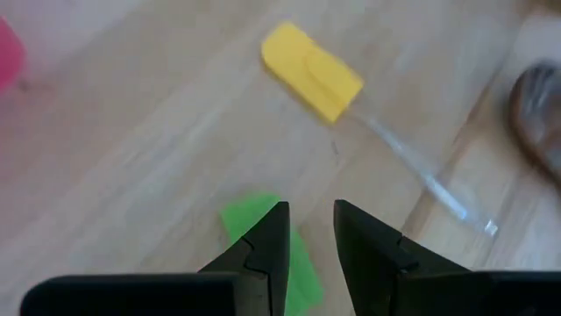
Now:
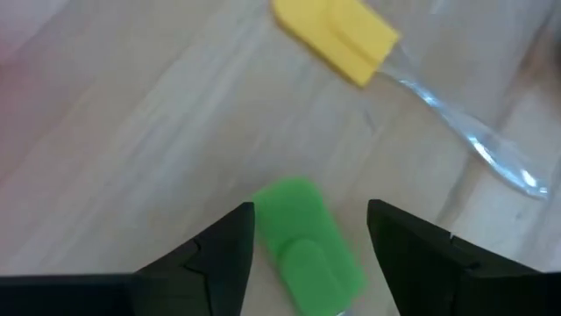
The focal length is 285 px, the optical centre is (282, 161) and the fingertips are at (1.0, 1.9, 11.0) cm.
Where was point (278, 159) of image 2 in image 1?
[254, 177]
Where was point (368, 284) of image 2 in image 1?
[324, 292]
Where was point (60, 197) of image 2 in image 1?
[61, 196]
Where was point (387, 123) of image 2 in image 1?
[351, 155]
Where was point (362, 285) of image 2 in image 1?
[319, 292]
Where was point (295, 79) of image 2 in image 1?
[275, 113]
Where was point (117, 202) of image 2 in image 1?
[109, 205]
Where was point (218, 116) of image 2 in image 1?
[206, 138]
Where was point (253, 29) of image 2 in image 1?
[244, 69]
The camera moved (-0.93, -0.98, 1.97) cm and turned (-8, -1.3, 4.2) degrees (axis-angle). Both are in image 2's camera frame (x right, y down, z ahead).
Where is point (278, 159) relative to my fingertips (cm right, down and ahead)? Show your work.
In image 1: (254, 177)
Lens distortion: small
Corrected for the turn = (254, 177) rotated by (8, 1.3, -4.2) degrees = (260, 139)
Parallax in y = 139 − 159 = -20 px
Pixels from centre = 139 − 161 = -22 px
Depth = (focal length × move down − pixels from centre × move ahead) / parallax = (285 × (-0.98) − (-22) × 1.97) / (-20) = (-279.3 − (-43.34)) / (-20) = -235.96 / (-20) = 11.8 cm
Right of the camera = (x − centre x) × depth / focal length = (278 − 282) × 11.8 / 285 = -0.2 cm
Down from the camera = (y − centre y) × depth / focal length = (159 − 161) × 11.8 / 285 = -0.1 cm
Offset = (right, down, depth) − fingertips = (-0.2, -0.1, 11.8) − (1.0, 1.9, 11.0) = (-1.2, -2.0, 0.8) cm
Between the fingers? maybe
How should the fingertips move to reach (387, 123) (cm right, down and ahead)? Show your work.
In image 1: (351, 155)
Lens distortion: small
Corrected for the turn = (351, 155) rotated by (8, 1.3, -4.2) degrees = (357, 109)
Parallax in x = 357 − 387 = -30 px
Pixels from centre = 357 − 282 = 75 px
Depth = (focal length × move right − pixels from centre × move ahead) / parallax = (285 × (-0.93) − 75 × 1.97) / (-30) = (-265.05 − 147.75) / (-30) = -412.8 / (-30) = 13.8 cm
Right of the camera = (x − centre x) × depth / focal length = (387 − 282) × 13.8 / 285 = 5.1 cm
Down from the camera = (y − centre y) × depth / focal length = (123 − 161) × 13.8 / 285 = -1.8 cm
Offset = (right, down, depth) − fingertips = (5.1, -1.8, 13.8) − (1.0, 1.9, 11.0) = (4.1, -3.7, 2.8) cm
Between the fingers? no
